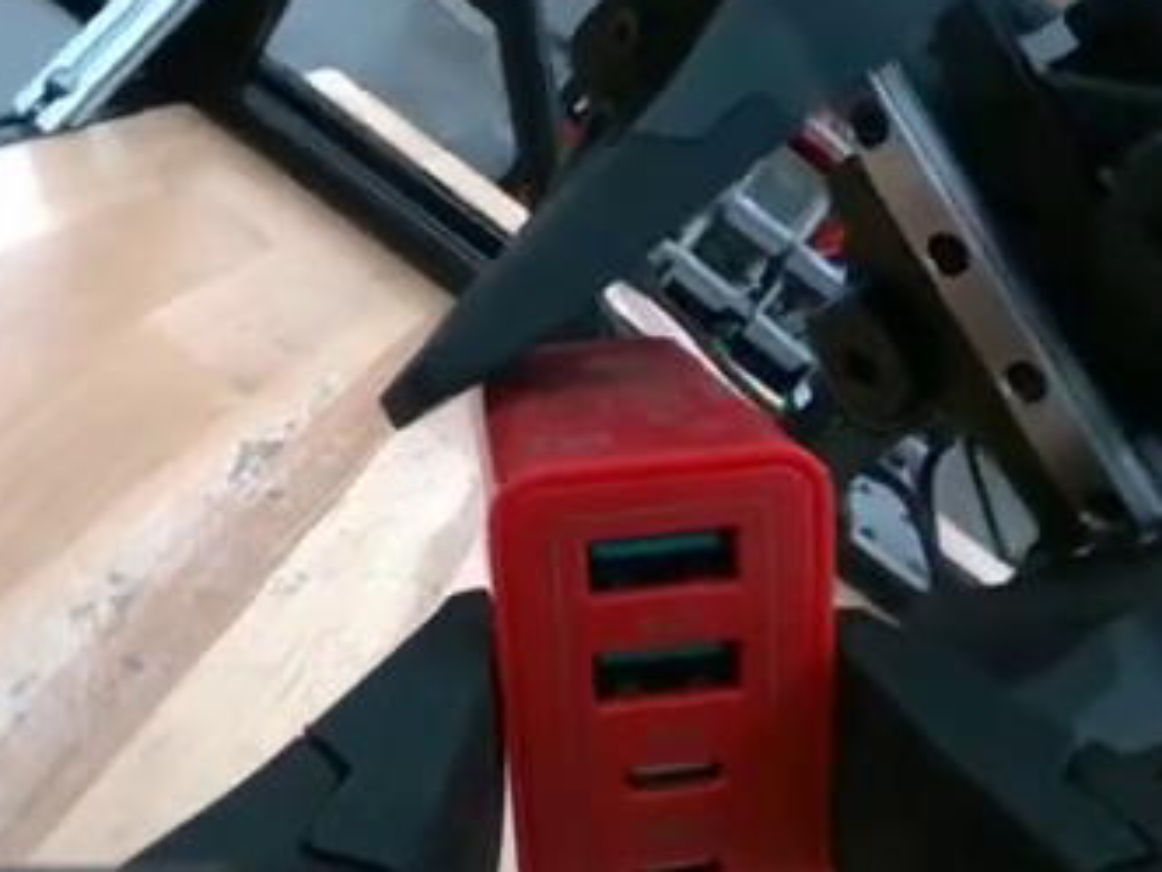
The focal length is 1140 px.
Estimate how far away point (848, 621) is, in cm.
9.7
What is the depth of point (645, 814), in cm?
9.2
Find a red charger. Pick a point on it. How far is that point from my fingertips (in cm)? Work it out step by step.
Where the fingertips would meet: pixel (650, 642), depth: about 10.9 cm
Red charger: pixel (663, 513), depth: about 8.6 cm
Ahead = object depth - fingertip depth = 8.6 - 10.9 = -2.3 cm
Right of the fingertips: about -0.1 cm
Down from the fingertips: about -1.4 cm
Distance = sqrt(ahead^2 + right^2 + down^2) = sqrt((-2.3)^2 + (-0.1)^2 + (-1.4)^2) = 2.7 cm
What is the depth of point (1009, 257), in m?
0.148
